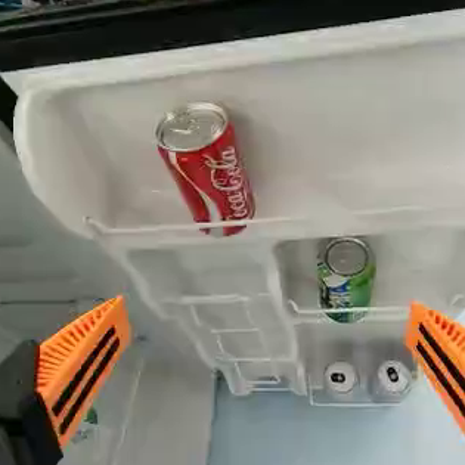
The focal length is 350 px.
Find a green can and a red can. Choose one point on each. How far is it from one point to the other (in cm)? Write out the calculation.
Green can: pixel (344, 259), depth ≈ 38.1 cm
Red can: pixel (201, 152), depth ≈ 24.1 cm
Offset across the image ≈ 15.2 cm
Depth offset = 38.1 − 24.1 = 14.0 cm
Straight-line distance = √(offset across the image² + depth offset²) = √(15.2² + 14.0²) = 20.7 cm
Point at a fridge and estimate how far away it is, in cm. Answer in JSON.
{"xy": [411, 93], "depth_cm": 26.2}
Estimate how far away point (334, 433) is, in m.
0.728
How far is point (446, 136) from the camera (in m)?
0.293
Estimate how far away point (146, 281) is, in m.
0.384
